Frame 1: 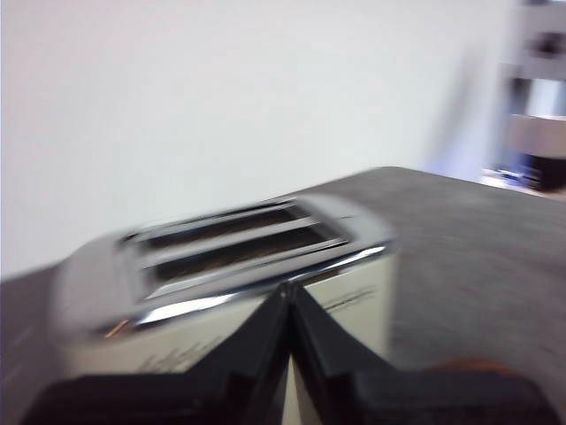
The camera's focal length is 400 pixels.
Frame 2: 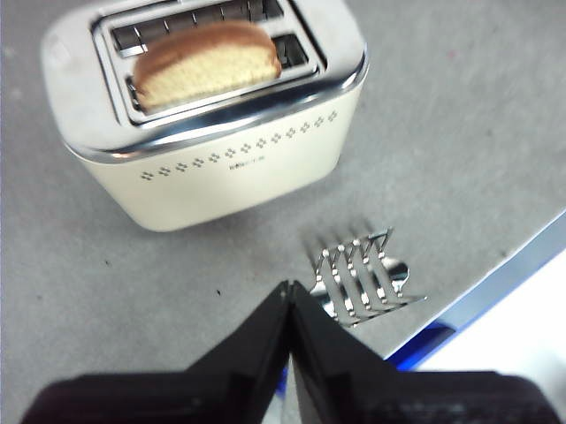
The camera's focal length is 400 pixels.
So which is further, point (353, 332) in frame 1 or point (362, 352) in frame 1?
Point (353, 332) in frame 1

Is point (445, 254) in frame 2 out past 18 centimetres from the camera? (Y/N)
Y

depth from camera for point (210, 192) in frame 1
83.6 centimetres

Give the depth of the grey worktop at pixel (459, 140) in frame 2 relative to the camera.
51.1 centimetres

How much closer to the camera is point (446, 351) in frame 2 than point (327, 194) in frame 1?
54.6 centimetres

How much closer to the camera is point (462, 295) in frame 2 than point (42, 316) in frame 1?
10.2 centimetres

